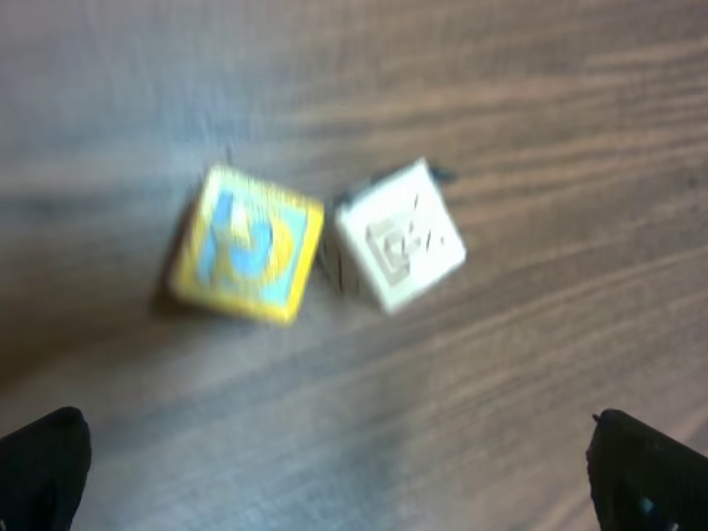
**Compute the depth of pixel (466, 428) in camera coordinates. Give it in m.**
That's 0.173 m.

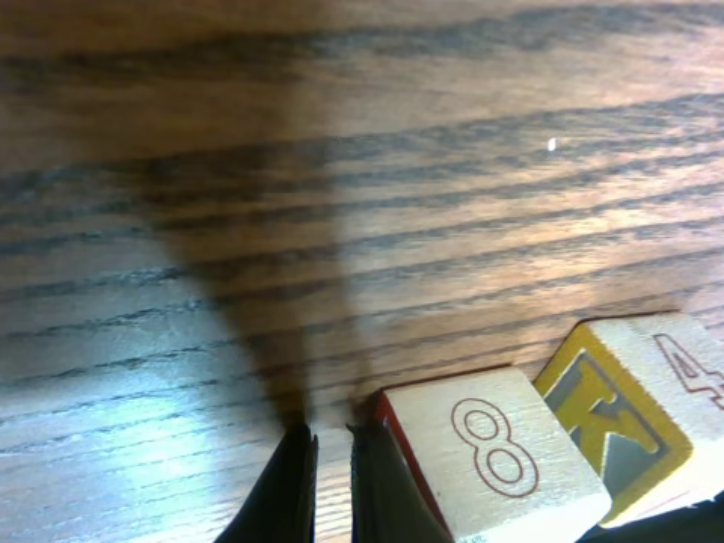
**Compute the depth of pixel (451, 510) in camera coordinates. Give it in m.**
That's 0.075 m.

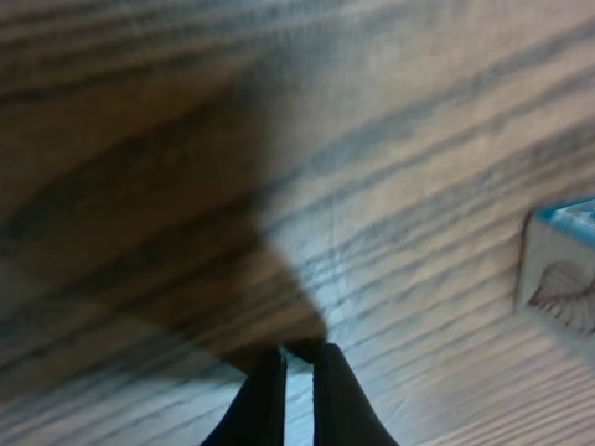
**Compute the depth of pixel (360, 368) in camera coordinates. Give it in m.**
That's 0.104 m.

